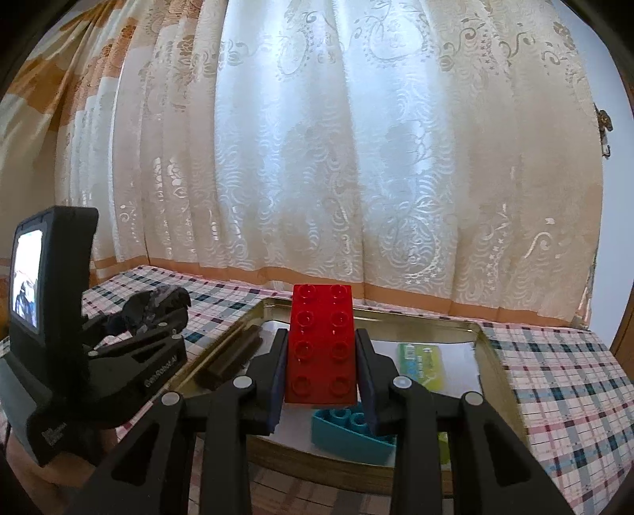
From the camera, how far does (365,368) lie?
0.283 feet

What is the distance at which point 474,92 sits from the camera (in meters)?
0.24

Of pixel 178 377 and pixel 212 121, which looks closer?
pixel 178 377

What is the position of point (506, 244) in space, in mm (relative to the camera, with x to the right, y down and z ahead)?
(290, -44, 296)

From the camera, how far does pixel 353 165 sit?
13.30 inches

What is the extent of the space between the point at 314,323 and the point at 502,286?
14.58 inches

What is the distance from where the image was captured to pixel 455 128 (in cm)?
26.6

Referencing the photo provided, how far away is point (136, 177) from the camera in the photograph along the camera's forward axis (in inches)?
19.01

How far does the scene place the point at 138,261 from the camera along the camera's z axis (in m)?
0.59

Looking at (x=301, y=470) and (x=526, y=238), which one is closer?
(x=301, y=470)

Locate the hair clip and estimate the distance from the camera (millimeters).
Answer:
(153, 307), 173 millimeters

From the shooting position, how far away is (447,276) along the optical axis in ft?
1.16

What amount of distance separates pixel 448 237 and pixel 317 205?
212 mm

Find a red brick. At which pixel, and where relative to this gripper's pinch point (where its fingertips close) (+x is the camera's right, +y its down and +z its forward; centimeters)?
(322,345), offset (0.0, -0.4, -2.4)

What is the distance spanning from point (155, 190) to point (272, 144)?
0.33m

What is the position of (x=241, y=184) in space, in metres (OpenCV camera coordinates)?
(-0.143, -0.161, 0.405)

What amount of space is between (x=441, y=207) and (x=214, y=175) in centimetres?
40.2

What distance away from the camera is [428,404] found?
0.06 metres

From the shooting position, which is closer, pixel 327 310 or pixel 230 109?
pixel 327 310
